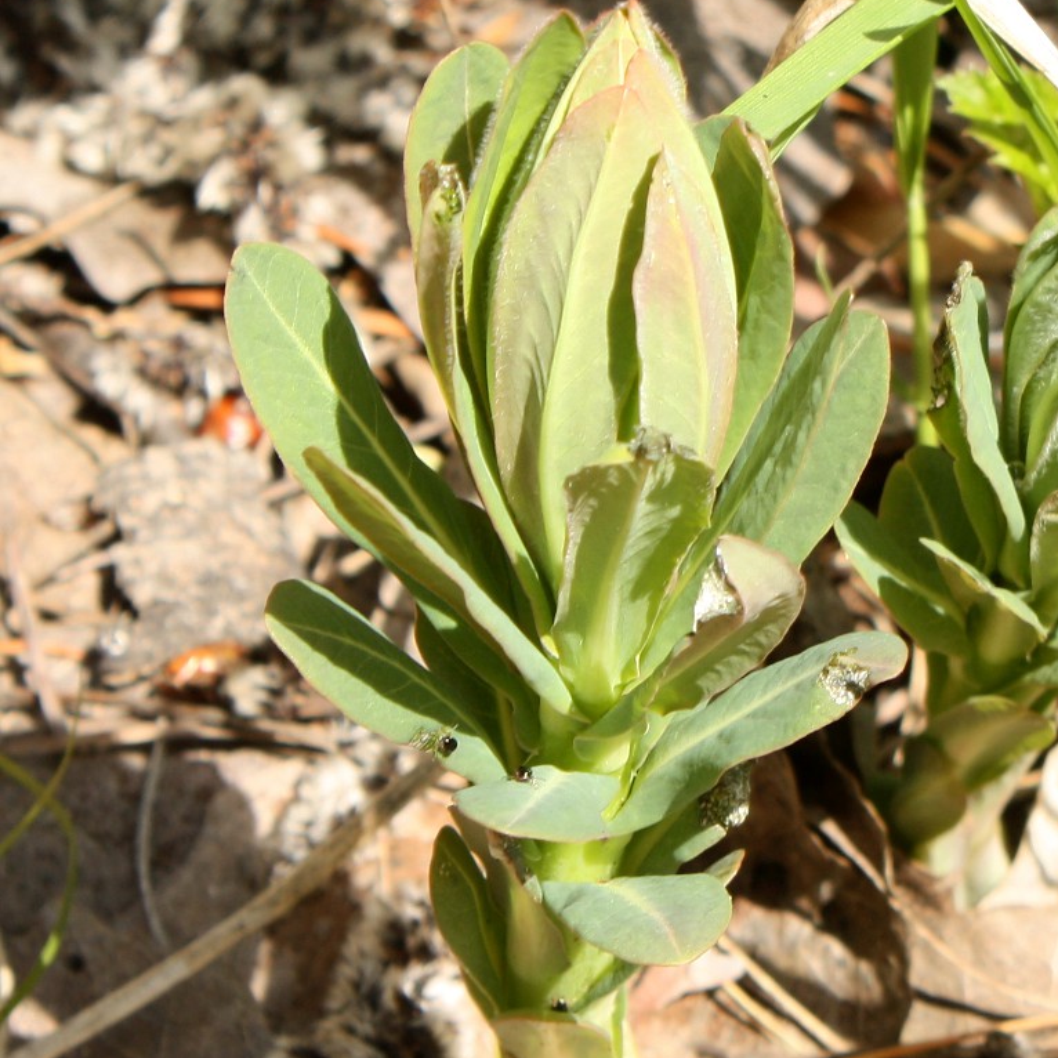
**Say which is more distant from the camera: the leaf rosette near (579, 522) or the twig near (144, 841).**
twig

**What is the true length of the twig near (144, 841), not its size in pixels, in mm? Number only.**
26

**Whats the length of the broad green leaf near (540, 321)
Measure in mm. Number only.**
38

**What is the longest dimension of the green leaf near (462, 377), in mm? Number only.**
39

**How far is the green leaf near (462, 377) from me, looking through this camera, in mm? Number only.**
188

